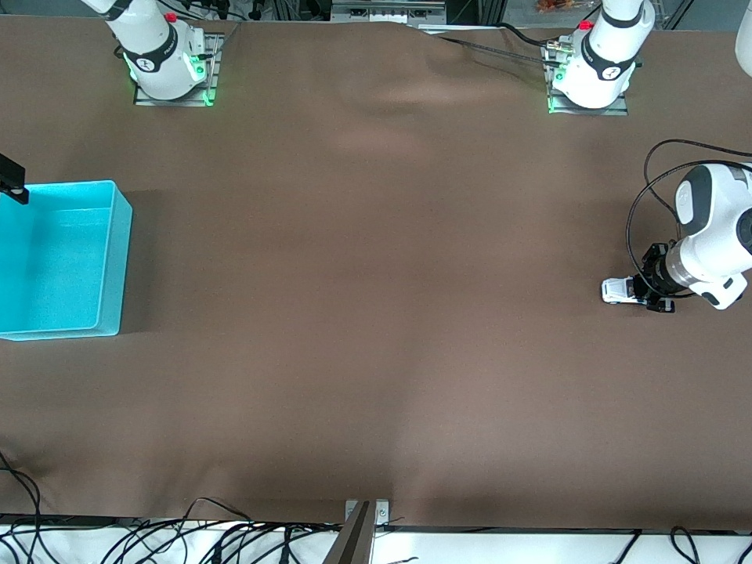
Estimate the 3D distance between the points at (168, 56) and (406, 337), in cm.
83.5
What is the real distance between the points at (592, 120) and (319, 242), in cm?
72.0
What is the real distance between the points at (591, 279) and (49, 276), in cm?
117.2
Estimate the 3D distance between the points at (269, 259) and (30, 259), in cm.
51.9
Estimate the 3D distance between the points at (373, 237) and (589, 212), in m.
0.49
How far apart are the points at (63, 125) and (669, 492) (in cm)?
154.8
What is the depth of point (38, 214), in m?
1.15
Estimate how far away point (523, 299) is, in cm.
109.2
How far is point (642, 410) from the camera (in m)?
1.02
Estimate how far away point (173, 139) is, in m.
1.22
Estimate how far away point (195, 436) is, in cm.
100.1
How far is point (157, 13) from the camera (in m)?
1.09
